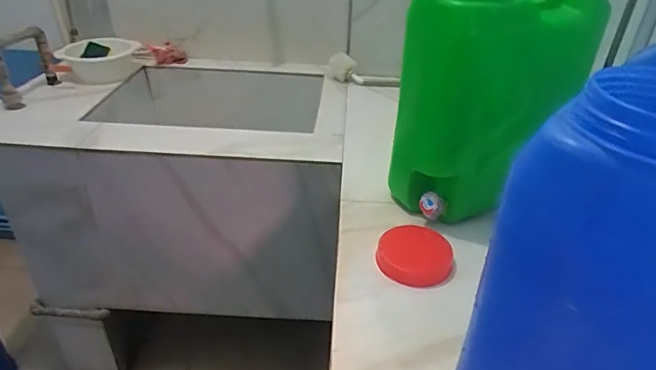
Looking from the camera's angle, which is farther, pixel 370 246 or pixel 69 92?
pixel 69 92

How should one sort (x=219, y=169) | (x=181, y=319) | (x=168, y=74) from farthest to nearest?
(x=168, y=74)
(x=181, y=319)
(x=219, y=169)

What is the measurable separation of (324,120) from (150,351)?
91.2 centimetres

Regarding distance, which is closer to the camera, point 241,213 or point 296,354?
point 241,213

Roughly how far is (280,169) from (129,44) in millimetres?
811

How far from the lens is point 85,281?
1.273m

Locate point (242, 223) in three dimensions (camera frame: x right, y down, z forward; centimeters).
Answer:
(-20.7, 9.2, 112.3)

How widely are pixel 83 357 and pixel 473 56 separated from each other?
1.464 m

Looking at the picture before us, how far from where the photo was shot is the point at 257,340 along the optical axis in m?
1.360

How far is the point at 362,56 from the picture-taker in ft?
4.683

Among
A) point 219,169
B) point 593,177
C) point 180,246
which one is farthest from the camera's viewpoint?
point 180,246

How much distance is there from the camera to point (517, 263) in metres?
0.356

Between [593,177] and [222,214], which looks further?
[222,214]

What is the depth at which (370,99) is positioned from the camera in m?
1.256

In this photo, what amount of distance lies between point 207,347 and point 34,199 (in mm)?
629

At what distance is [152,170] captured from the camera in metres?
1.051

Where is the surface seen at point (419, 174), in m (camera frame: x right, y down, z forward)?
(0.161, -0.018, 0.820)

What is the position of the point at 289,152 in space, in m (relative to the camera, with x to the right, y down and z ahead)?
(-0.088, -0.074, 1.056)

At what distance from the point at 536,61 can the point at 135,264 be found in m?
1.051

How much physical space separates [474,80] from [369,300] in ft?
1.216

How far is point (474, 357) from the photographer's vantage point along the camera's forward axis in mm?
447

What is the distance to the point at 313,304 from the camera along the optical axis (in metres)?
1.291

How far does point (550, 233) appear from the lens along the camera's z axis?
0.326 meters
